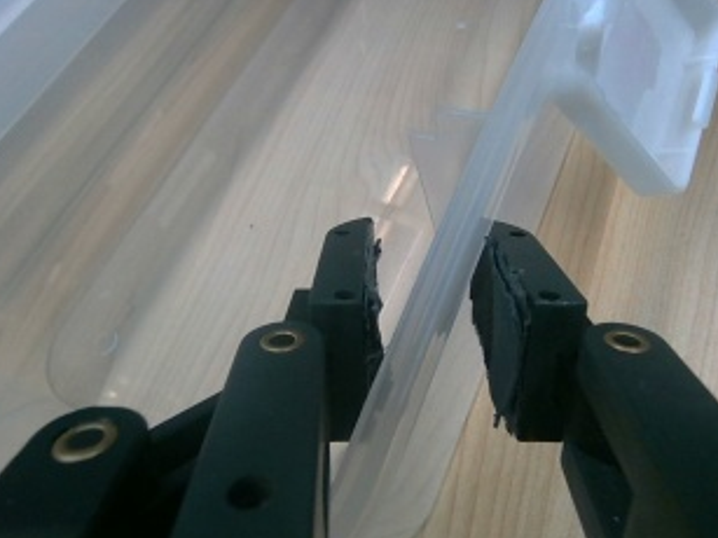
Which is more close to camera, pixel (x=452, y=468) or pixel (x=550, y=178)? I'd say pixel (x=452, y=468).
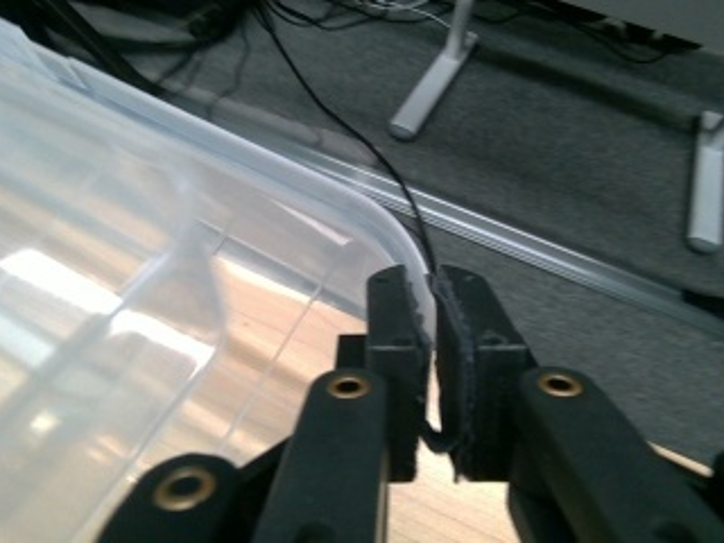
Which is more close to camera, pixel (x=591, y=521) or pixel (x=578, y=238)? I'd say pixel (x=591, y=521).
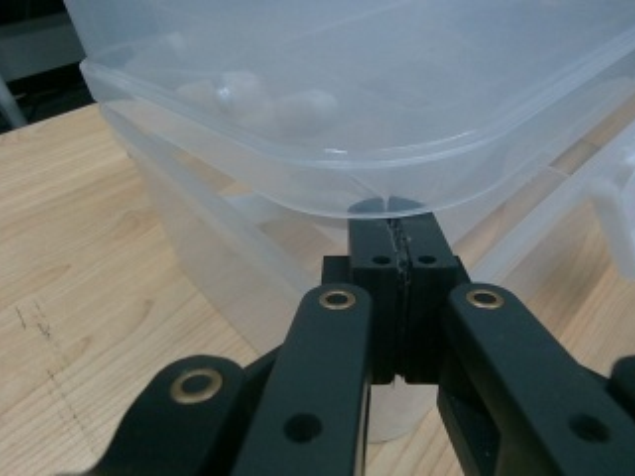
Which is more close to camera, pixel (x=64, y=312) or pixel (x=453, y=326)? I'd say pixel (x=453, y=326).
